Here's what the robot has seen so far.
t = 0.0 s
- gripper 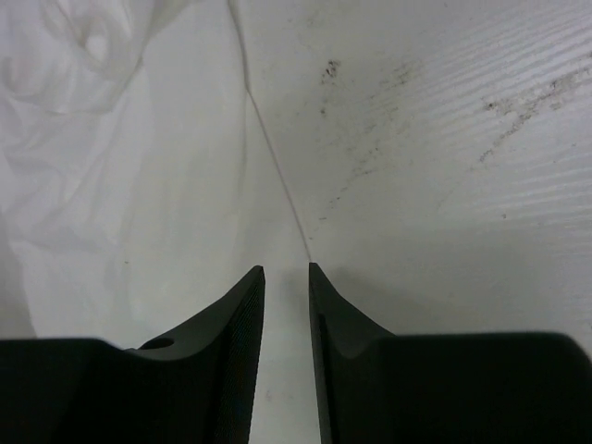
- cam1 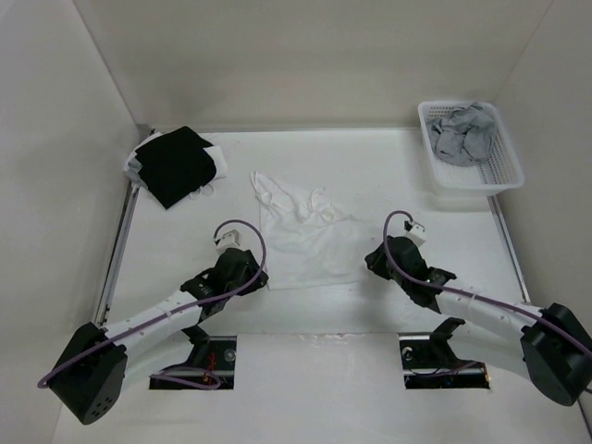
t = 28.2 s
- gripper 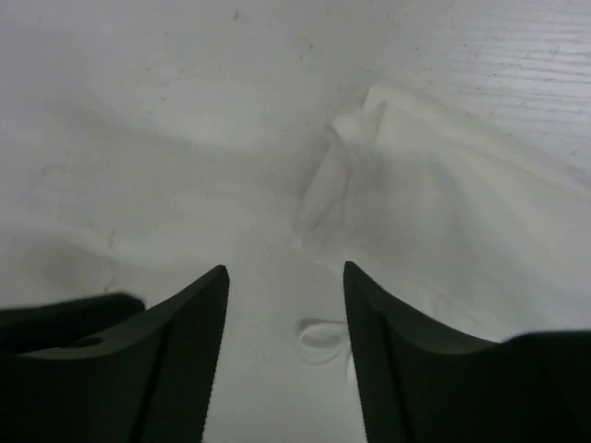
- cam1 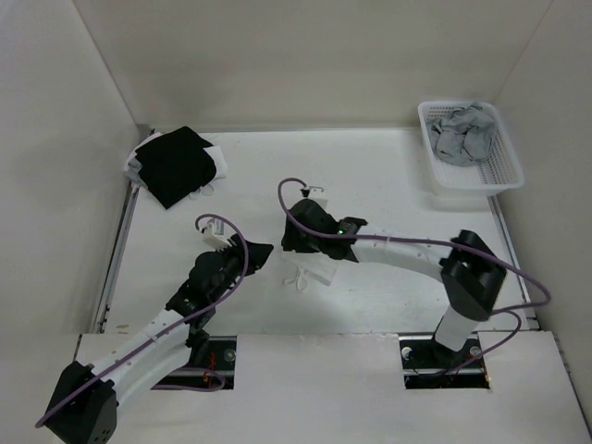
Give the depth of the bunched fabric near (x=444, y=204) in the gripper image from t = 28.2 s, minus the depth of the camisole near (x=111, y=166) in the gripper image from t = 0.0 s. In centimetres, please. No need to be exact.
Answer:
-5 centimeters
